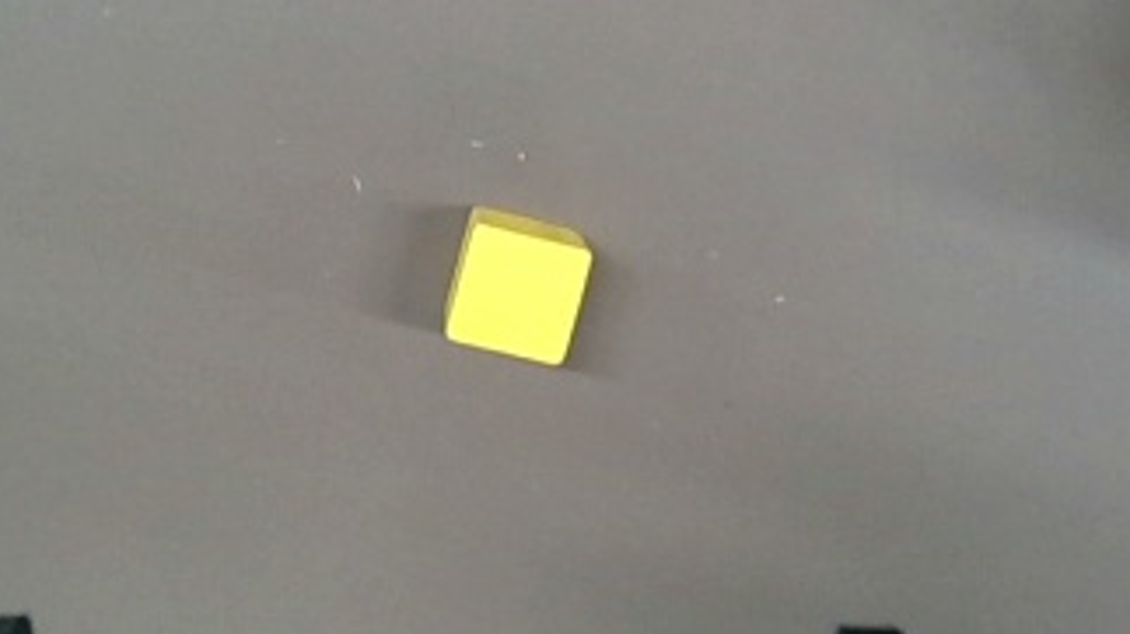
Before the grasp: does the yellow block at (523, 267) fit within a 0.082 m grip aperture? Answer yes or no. yes
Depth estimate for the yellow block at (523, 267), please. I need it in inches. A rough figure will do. 22 in.
